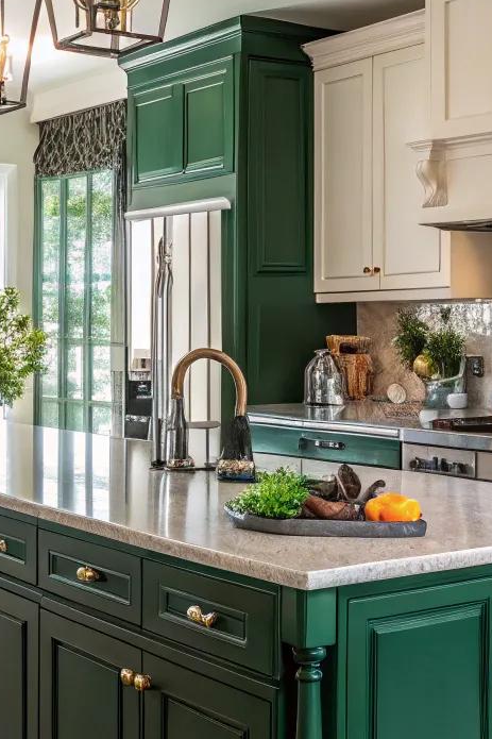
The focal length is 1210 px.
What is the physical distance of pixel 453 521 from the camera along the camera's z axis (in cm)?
242

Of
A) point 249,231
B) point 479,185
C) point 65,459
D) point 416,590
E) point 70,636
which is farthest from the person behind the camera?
point 249,231

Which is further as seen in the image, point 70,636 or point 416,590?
point 70,636

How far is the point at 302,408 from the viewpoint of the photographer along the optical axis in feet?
17.7

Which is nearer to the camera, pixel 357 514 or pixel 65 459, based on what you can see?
pixel 357 514

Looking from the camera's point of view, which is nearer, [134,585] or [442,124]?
[134,585]

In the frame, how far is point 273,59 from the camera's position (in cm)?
560

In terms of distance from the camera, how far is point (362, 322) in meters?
5.94

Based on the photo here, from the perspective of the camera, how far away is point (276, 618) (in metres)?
2.02

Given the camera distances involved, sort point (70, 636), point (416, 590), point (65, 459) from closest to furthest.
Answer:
point (416, 590), point (70, 636), point (65, 459)

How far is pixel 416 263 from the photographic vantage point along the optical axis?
5.13 meters

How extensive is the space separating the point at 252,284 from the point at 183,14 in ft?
4.15

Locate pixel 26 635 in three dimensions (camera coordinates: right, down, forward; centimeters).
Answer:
(-52, 63, 289)

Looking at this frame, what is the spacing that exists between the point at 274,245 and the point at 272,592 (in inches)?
146

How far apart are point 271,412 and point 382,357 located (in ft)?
2.53

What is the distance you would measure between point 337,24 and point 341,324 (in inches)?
55.6

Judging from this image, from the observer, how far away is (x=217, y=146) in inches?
223

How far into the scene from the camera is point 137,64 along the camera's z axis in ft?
20.5

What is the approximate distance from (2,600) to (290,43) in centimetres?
346

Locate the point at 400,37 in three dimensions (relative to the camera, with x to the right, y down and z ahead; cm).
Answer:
(65, -141, 512)

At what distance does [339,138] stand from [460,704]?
373cm

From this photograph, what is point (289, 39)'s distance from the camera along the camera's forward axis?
5632mm

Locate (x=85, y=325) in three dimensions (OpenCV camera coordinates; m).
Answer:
(-0.95, -0.26, 7.20)
